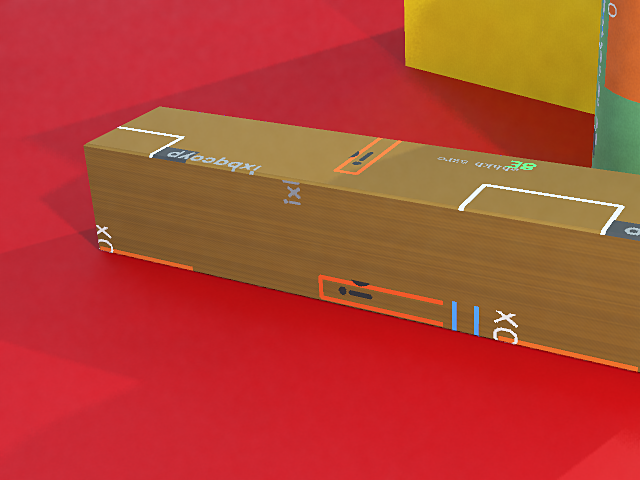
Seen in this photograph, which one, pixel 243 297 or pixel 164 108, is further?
pixel 164 108

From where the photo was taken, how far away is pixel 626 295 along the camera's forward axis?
27.5 centimetres

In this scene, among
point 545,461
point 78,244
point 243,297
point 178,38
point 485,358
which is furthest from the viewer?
point 178,38

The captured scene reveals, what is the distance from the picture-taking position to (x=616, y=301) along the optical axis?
27.7 cm

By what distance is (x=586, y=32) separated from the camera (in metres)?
0.46

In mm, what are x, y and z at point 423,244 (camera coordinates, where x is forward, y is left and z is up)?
(300, -29, -1)

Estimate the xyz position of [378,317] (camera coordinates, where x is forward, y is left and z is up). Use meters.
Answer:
(0.317, -0.017, -0.023)

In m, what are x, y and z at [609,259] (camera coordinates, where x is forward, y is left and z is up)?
(0.274, -0.074, -0.005)

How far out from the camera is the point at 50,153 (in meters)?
0.46

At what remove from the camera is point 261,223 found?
327mm

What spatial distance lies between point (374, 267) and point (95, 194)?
10.4 cm

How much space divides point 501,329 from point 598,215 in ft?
0.14

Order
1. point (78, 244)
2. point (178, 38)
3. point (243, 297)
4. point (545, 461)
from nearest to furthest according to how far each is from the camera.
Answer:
point (545, 461) → point (243, 297) → point (78, 244) → point (178, 38)

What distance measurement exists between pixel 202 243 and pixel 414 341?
0.261ft

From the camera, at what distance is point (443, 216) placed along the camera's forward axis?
0.29 meters

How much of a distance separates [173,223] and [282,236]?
4.1 cm

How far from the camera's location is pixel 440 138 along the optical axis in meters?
0.45

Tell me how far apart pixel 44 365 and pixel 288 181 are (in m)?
0.09

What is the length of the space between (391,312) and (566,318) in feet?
0.17

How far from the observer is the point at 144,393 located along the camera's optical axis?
0.29m

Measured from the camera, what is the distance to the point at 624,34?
32.8 centimetres

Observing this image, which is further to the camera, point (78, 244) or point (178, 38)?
point (178, 38)

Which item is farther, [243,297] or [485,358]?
[243,297]
